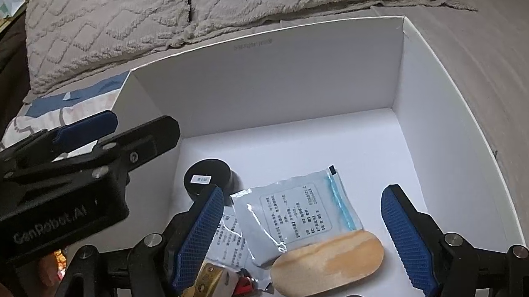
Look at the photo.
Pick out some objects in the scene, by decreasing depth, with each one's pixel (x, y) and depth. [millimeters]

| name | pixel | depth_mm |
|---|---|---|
| black round container | [204, 172] | 229 |
| light blue sachet packet | [276, 219] | 196 |

